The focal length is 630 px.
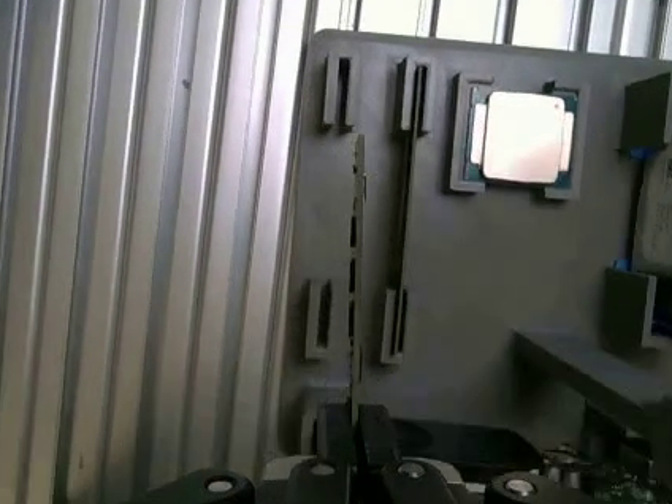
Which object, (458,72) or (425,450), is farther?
(458,72)

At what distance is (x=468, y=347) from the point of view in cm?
32.3

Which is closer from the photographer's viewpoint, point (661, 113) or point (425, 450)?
point (425, 450)

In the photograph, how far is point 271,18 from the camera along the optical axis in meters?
0.31

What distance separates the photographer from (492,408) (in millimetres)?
327

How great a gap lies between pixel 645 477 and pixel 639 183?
14.3cm

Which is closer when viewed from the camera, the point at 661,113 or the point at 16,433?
the point at 661,113

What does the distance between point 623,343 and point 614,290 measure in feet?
0.09

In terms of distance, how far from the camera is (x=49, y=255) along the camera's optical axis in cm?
30.7

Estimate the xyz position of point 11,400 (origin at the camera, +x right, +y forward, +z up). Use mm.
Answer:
(-166, 310, -76)

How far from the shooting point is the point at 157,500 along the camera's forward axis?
9.5 cm

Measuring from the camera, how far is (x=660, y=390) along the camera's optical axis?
0.22 metres

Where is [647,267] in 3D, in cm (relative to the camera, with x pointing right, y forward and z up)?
(15.0, 30.9, -0.7)

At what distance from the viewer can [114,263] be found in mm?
311

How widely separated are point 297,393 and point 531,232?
0.475 ft

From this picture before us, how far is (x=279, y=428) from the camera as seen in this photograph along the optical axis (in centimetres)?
32.4

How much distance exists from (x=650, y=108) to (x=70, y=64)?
281 millimetres
